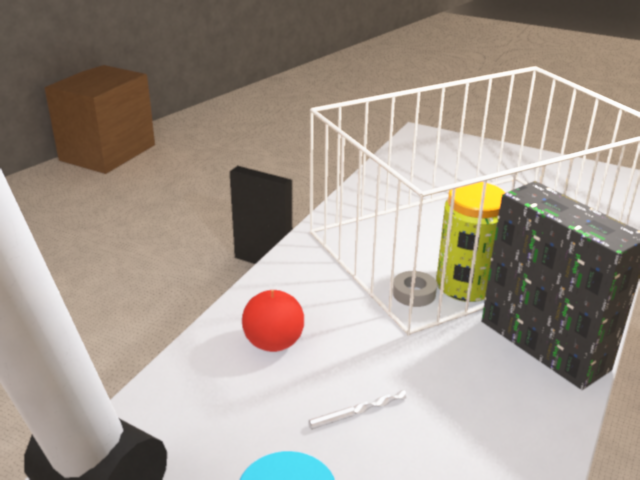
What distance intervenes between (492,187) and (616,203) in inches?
15.42

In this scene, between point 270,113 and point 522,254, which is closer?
point 522,254

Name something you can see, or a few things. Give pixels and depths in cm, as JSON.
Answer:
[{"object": "jar", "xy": [467, 241], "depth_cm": 97.1}]

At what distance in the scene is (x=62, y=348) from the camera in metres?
0.532

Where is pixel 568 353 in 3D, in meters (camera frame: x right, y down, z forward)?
(0.296, 0.135, 0.880)

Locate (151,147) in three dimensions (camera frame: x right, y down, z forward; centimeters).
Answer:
(-74.7, -41.0, 327.6)

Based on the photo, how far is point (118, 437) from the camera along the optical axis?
24.60 inches

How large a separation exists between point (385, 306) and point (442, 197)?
33.5cm

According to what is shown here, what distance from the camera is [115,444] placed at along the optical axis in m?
0.621

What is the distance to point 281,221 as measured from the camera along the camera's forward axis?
92.58 inches

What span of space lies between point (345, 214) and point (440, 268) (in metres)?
0.251

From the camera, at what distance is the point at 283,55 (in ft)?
13.380

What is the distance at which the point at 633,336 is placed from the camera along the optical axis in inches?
86.77

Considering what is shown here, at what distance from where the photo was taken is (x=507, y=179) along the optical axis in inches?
52.34

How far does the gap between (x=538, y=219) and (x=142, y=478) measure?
512 mm

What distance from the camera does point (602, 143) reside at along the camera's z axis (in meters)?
3.366

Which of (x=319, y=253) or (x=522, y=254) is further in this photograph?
(x=319, y=253)

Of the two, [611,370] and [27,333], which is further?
[611,370]
